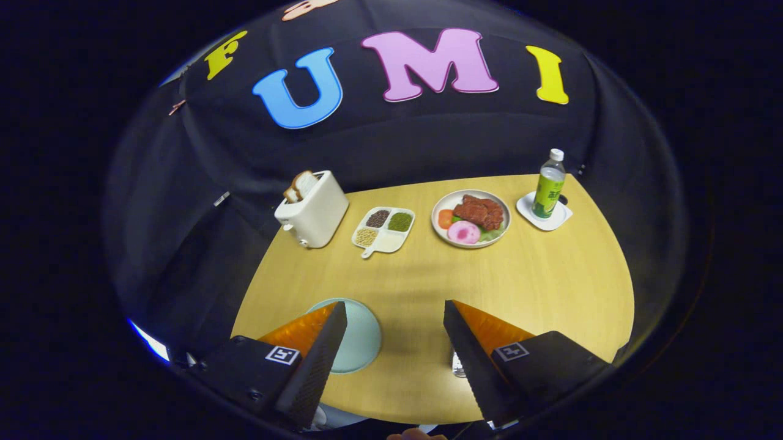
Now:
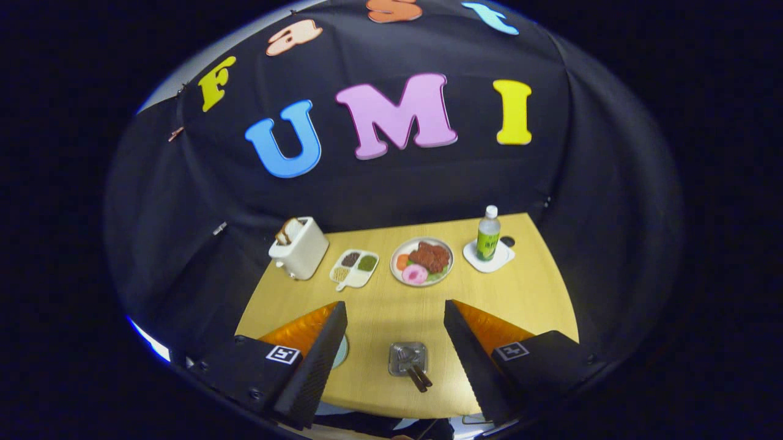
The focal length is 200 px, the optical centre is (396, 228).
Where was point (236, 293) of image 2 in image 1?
[240, 270]
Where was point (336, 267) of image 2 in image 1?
[359, 229]
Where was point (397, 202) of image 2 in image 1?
[431, 155]
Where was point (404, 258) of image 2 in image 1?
[447, 214]
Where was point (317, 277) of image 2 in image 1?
[336, 243]
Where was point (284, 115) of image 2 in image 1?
[299, 63]
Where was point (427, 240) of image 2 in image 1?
[473, 193]
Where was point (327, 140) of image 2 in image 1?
[350, 85]
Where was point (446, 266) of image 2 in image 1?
[502, 222]
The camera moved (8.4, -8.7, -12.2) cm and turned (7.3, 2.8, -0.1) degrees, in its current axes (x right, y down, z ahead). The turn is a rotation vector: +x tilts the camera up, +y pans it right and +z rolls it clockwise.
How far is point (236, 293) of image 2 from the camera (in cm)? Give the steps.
In image 1: (240, 270)
Lens distortion: too large to triangulate
Depth by eye ≈ 83.7 cm
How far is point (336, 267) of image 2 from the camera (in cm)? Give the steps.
In image 1: (359, 229)
Lens distortion: too large to triangulate
Depth by eye ≈ 69.5 cm
